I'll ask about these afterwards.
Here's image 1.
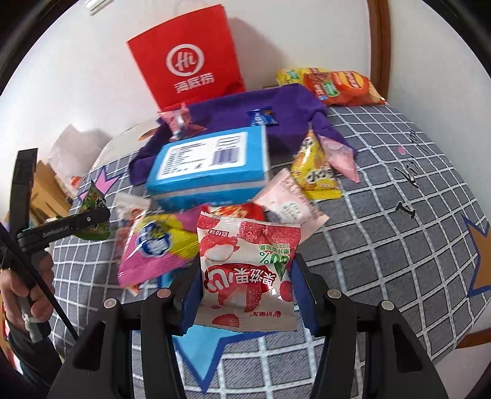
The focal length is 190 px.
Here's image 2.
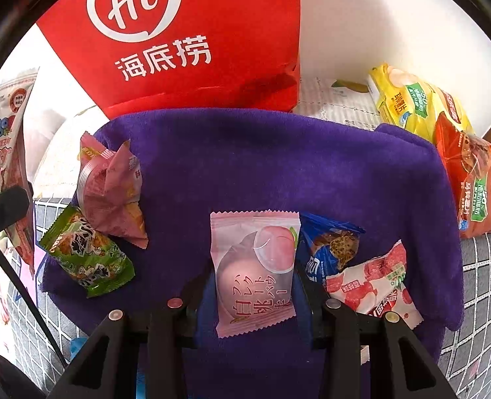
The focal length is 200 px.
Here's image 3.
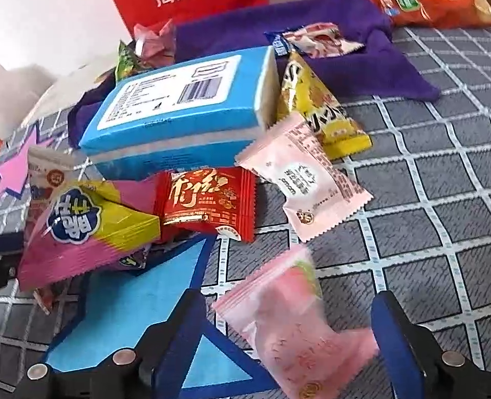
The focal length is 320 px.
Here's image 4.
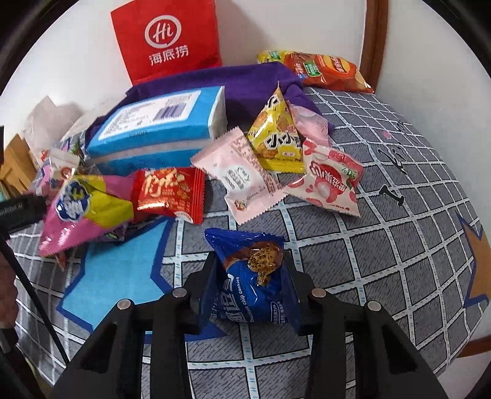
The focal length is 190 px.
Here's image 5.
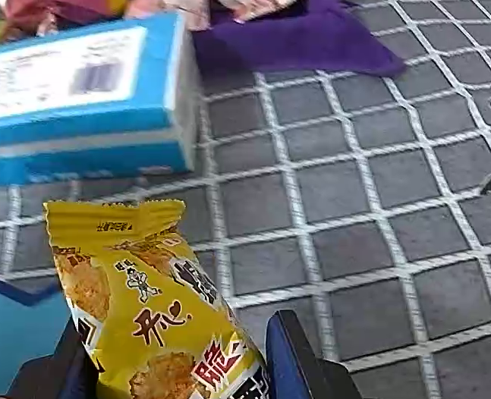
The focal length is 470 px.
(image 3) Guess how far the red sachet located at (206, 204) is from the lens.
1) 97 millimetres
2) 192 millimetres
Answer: 2
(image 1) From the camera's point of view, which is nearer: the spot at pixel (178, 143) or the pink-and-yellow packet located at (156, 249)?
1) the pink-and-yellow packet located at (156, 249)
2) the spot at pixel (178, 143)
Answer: 1
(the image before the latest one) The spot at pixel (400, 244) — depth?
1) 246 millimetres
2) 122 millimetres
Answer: 2
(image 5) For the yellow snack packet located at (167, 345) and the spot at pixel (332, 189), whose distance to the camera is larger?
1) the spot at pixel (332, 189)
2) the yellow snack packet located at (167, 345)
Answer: 1
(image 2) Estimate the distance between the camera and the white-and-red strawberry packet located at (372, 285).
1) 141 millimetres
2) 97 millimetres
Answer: 2
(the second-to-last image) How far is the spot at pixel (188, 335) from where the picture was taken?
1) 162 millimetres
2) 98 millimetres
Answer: 2
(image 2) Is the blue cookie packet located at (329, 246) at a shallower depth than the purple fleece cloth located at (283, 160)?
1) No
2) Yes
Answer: 2
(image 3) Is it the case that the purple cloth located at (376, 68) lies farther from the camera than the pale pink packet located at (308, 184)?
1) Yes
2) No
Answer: 1
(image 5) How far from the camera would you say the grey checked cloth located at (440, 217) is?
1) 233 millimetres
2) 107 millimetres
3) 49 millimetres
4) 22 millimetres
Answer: 1
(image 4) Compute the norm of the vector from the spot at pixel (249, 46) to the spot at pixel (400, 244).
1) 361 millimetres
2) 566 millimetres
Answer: 2
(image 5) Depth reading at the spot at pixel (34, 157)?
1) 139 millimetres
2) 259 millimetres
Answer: 2
